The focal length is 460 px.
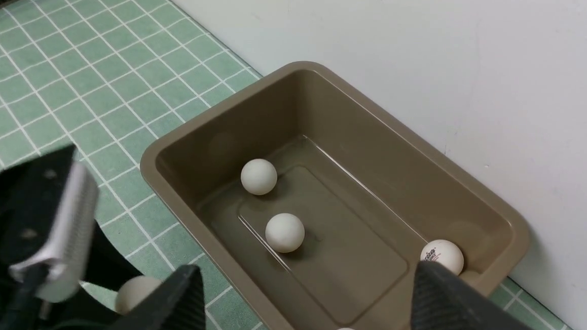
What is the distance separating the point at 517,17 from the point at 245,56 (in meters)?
0.409

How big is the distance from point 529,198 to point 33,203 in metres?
0.363

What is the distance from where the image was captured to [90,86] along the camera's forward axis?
622mm

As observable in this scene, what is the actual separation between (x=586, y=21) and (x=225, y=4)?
0.448 metres

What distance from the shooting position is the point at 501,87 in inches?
13.76

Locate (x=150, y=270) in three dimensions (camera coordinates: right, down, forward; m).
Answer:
(-0.145, 0.107, 0.466)

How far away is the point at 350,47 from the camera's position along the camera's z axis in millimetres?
464

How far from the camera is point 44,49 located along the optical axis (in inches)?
26.16

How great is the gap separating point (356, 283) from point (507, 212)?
0.506ft

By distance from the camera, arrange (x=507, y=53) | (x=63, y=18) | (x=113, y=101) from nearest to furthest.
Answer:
(x=507, y=53) → (x=113, y=101) → (x=63, y=18)

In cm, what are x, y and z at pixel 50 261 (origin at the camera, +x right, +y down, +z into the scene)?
(-12.1, 4.8, 22.9)

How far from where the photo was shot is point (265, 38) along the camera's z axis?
583mm

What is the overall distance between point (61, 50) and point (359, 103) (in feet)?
1.489

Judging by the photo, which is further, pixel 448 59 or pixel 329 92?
pixel 329 92

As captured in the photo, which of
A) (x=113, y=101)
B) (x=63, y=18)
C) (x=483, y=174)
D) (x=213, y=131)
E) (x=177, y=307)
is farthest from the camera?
(x=63, y=18)

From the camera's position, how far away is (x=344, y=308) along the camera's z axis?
438 mm

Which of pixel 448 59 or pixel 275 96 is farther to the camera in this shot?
pixel 275 96

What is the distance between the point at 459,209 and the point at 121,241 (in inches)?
13.45

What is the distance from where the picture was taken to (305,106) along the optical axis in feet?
1.730

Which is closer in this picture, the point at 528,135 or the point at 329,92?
the point at 528,135

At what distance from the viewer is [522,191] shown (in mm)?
387

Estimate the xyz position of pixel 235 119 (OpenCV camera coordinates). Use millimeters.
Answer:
(-60, -47, 473)

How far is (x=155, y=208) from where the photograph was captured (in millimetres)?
509
